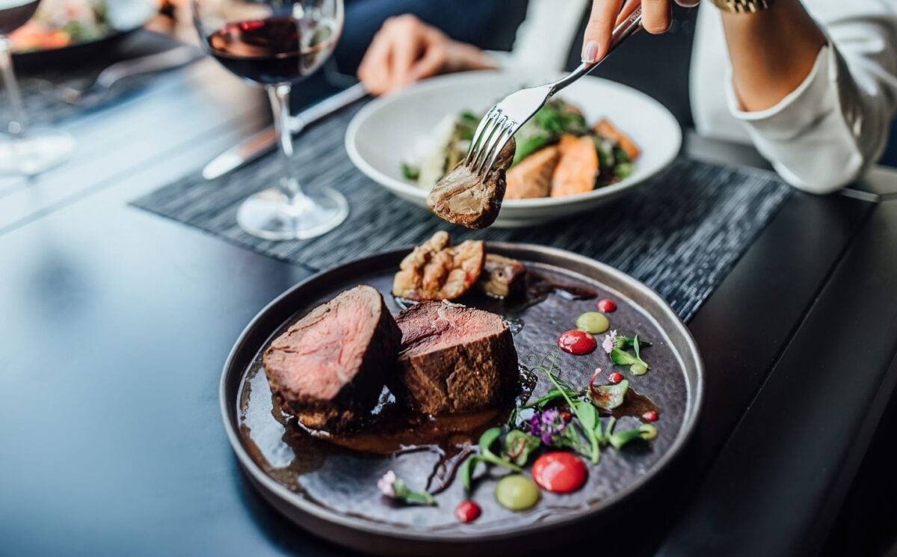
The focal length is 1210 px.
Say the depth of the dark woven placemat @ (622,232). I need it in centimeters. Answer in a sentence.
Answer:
In this image, the depth of the dark woven placemat @ (622,232) is roughly 82.5 cm.
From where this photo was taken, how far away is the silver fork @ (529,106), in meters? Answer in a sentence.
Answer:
The silver fork @ (529,106) lies at roughly 0.679 m from the camera.
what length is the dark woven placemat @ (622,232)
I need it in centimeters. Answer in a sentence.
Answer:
The real-world length of the dark woven placemat @ (622,232) comes to approximately 43.4 cm.
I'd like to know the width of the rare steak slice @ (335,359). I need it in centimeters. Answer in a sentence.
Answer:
The breadth of the rare steak slice @ (335,359) is about 5.7 cm.
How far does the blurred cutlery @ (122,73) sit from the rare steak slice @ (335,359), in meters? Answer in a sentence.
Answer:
In the real scene, the rare steak slice @ (335,359) and the blurred cutlery @ (122,73) are separated by 0.552 m, point to point.
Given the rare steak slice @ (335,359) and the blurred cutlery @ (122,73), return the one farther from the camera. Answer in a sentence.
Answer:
Ranking the rare steak slice @ (335,359) and the blurred cutlery @ (122,73) by depth, the farther comes out as the blurred cutlery.
